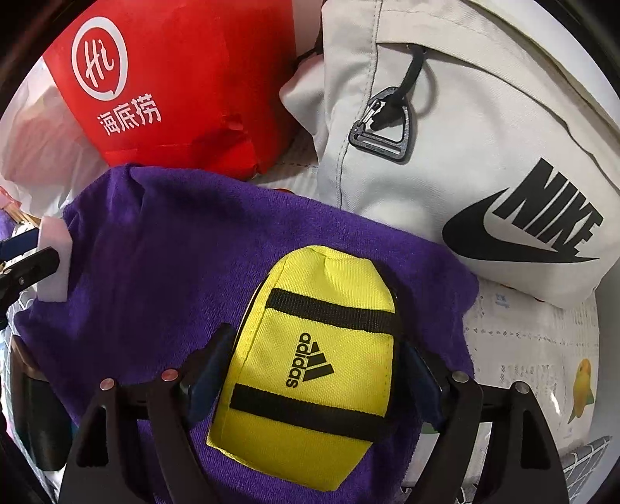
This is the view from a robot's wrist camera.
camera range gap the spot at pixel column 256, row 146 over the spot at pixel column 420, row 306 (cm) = 4.5
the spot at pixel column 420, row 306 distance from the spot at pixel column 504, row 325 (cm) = 9.3
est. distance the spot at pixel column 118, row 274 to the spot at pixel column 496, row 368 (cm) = 30.4
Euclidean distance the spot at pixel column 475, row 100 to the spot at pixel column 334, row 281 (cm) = 11.3
